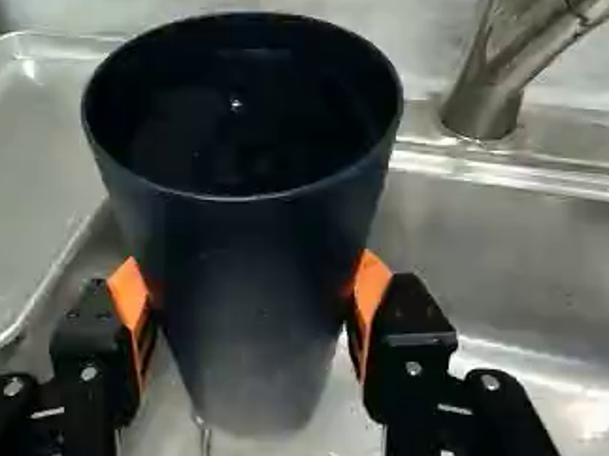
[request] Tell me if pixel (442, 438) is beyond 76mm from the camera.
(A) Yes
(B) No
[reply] A
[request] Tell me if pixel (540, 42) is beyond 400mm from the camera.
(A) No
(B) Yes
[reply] A
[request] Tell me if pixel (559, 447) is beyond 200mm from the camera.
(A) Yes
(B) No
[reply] A
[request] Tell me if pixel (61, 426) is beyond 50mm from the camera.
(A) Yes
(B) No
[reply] A
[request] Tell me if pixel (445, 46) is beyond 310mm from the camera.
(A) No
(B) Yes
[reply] B
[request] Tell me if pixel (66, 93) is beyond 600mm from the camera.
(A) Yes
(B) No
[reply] B
